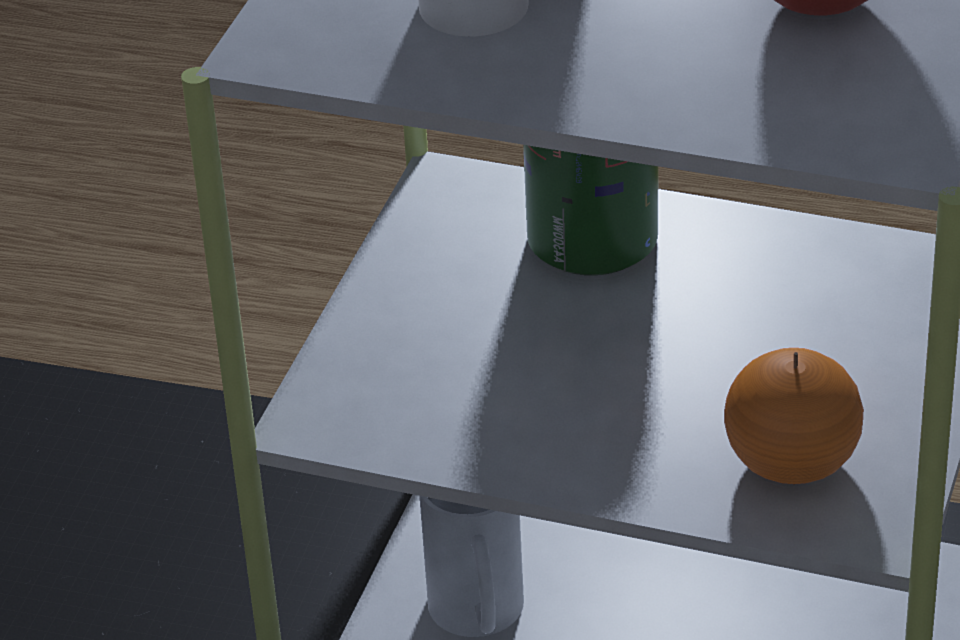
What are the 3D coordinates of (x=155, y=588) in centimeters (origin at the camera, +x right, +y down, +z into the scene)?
(-22.8, 18.8, 197.7)

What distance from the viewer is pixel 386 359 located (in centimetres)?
172.7

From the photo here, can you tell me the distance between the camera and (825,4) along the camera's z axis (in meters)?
1.487

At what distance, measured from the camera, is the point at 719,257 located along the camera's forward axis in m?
1.790

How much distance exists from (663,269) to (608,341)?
7.8 cm

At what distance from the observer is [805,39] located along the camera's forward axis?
4.926ft

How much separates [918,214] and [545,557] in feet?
5.107

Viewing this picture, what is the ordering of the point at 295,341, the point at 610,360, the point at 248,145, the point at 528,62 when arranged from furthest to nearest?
the point at 248,145 → the point at 295,341 → the point at 610,360 → the point at 528,62

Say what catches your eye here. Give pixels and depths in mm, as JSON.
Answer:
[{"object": "mug", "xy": [471, 567], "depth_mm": 1870}]

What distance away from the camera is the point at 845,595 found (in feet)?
6.324

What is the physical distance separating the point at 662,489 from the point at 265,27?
1.156 ft

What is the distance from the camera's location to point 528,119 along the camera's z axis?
145.6 cm

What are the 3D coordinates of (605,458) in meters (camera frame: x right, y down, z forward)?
(0.073, 0.081, 1.649)

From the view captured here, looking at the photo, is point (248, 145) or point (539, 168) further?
point (248, 145)

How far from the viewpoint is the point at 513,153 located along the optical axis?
355.0 centimetres

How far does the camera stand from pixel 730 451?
1.649 metres

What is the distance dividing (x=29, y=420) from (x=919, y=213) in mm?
1577

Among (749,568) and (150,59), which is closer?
(749,568)
